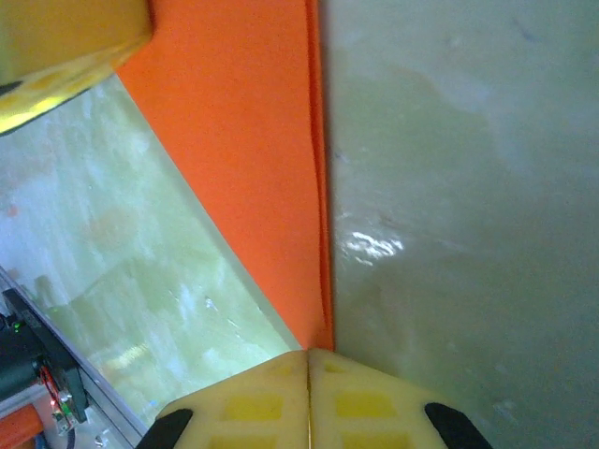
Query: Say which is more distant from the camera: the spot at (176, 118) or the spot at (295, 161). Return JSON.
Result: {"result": "spot at (176, 118)"}
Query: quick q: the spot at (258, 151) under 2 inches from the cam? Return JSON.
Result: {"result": false}
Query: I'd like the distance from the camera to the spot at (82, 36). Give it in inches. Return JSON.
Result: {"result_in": 3.2}
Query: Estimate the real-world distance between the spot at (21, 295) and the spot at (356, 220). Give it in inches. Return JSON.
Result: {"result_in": 18.2}
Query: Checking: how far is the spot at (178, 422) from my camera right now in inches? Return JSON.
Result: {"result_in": 2.4}
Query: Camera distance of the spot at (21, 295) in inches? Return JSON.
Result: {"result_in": 15.7}
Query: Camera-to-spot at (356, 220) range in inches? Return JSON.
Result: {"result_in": 2.9}
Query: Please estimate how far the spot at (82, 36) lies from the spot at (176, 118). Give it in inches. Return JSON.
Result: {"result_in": 1.1}
